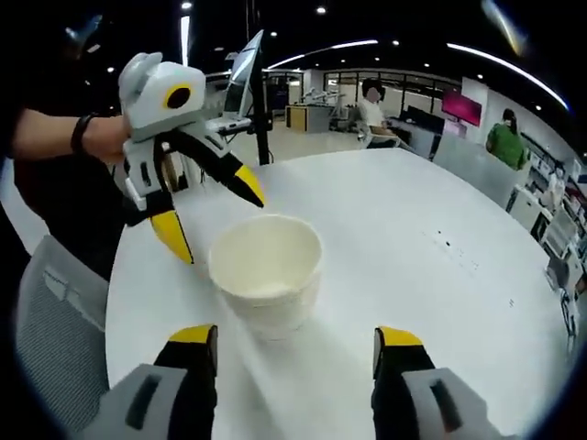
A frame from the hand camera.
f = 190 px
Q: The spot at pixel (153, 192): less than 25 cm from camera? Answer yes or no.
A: Yes.
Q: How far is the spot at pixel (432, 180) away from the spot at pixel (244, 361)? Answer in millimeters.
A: Roughly 744 mm.
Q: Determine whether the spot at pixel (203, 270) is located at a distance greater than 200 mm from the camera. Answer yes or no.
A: Yes.
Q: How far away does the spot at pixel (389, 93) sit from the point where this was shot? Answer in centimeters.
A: Roughly 356.4 cm.
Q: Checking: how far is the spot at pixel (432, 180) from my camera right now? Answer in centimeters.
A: Roughly 54.3 cm.
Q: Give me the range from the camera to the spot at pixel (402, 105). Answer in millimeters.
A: Roughly 3498 mm.
